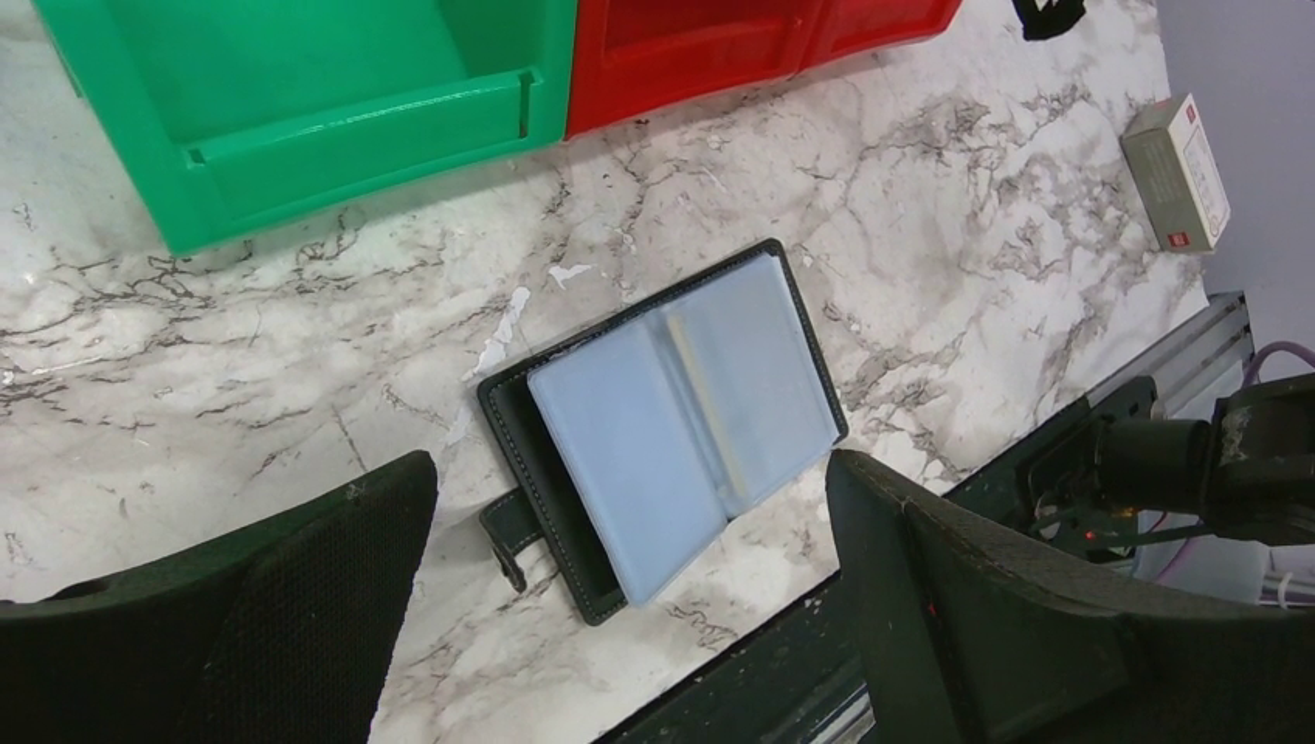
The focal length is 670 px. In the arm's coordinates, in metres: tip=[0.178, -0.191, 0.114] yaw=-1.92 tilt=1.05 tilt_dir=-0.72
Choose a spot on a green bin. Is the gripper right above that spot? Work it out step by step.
Green bin: at (239, 154)
Where the gripper would land: (479, 450)
Error right in the picture ≈ -0.075 m
Error up in the picture ≈ 0.076 m
Picture right, in the arm's axes = (cos(yaw), sin(yaw)) = (cos(-1.92), sin(-1.92)) = (-0.342, -0.940)
Picture up, in the arm's axes = (-sin(yaw), cos(yaw)) = (0.940, -0.342)
Move = error right × picture right + error up × picture up = -0.075 × (-0.342, -0.940) + 0.076 × (0.940, -0.342) = (0.097, 0.045) m
New position = tip + move = (0.178, -0.191) + (0.097, 0.045) = (0.275, -0.146) m
Distance to move = √(0.097² + 0.045²) = 0.107 m
Lined up (within 0.02 m)? 0.107 ≥ 0.02, so no
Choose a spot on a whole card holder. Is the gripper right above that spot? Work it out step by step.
Whole card holder: at (535, 512)
Where the gripper would land: (479, 450)
Error right in the picture ≈ 0.020 m
Error up in the picture ≈ -0.023 m
Picture right, in the arm's axes = (cos(yaw), sin(yaw)) = (cos(-1.92), sin(-1.92)) = (-0.342, -0.940)
Picture up, in the arm's axes = (-sin(yaw), cos(yaw)) = (0.940, -0.342)
Move = error right × picture right + error up × picture up = 0.020 × (-0.342, -0.940) + (-0.023) × (0.940, -0.342) = (-0.028, -0.011) m
New position = tip + move = (0.178, -0.191) + (-0.028, -0.011) = (0.150, -0.202) m
Distance to move = √((-0.028)² + (-0.011)²) = 0.030 m
Lined up (within 0.02 m)? 0.030 ≥ 0.02, so no
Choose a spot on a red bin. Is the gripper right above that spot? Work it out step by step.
Red bin: at (673, 50)
Where the gripper would land: (479, 450)
Error right in the picture ≈ 0.051 m
Error up in the picture ≈ 0.140 m
Picture right, in the arm's axes = (cos(yaw), sin(yaw)) = (cos(-1.92), sin(-1.92)) = (-0.342, -0.940)
Picture up, in the arm's axes = (-sin(yaw), cos(yaw)) = (0.940, -0.342)
Move = error right × picture right + error up × picture up = 0.051 × (-0.342, -0.940) + 0.140 × (0.940, -0.342) = (0.114, -0.096) m
New position = tip + move = (0.178, -0.191) + (0.114, -0.096) = (0.292, -0.287) m
Distance to move = √(0.114² + (-0.096)²) = 0.149 m
Lined up (within 0.02 m)? 0.149 ≥ 0.02, so no
